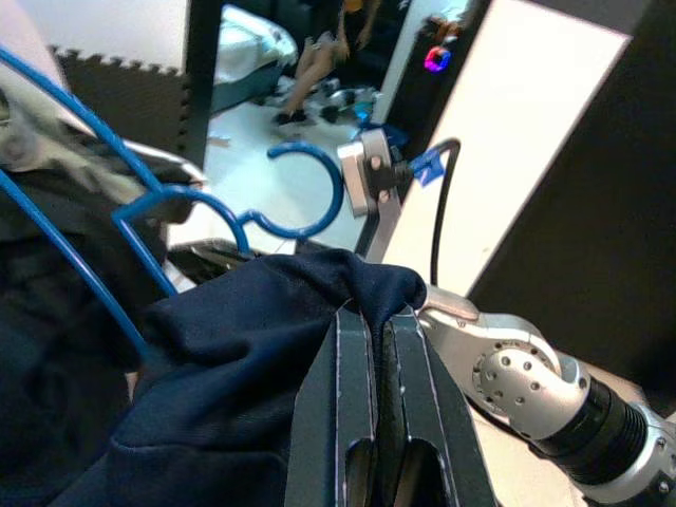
The camera sees the surface at (153, 390) at a depth of 10.5 centimeters.
The distance from the surface at (471, 381) to the surface at (153, 390) is 19.6 centimeters.
The distance from the camera to the surface at (471, 381) comes out to 25.2 centimeters.
Between the surface at (353, 339) and the surface at (488, 412), the one closer to the camera is the surface at (353, 339).
